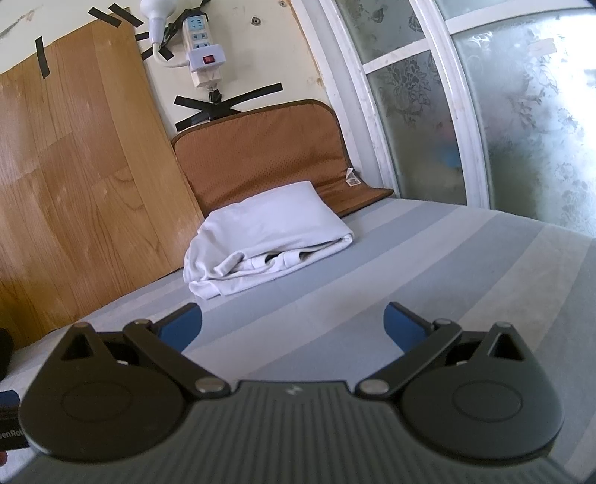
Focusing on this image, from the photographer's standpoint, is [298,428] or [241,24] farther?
[241,24]

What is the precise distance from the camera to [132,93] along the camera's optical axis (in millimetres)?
358

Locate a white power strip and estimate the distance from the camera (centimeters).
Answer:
[203,48], 35.3 centimeters

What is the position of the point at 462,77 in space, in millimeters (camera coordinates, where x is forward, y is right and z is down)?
(293, 244, -242)

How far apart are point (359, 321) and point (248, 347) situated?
0.099 metres

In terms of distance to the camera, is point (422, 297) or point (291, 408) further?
point (422, 297)

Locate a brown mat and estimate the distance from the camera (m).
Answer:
(261, 153), 0.457 m

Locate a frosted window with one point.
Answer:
[502, 112]

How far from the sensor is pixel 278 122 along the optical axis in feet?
1.497

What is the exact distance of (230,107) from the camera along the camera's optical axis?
0.429m

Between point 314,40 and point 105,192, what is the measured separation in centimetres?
46.9

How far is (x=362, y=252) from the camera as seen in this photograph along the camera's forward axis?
0.325 m

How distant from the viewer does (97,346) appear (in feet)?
0.208

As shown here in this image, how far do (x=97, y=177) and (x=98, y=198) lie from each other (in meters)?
0.036

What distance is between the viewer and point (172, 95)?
0.393 metres

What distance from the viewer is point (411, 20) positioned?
0.306 m

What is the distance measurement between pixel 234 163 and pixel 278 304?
272 millimetres

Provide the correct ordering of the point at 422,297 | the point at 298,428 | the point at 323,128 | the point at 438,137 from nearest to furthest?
the point at 298,428 → the point at 422,297 → the point at 438,137 → the point at 323,128

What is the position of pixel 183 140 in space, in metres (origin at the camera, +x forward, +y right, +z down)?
(0.409, -0.183, -0.170)

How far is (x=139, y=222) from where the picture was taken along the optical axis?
41.1cm

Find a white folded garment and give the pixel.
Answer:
[270, 235]
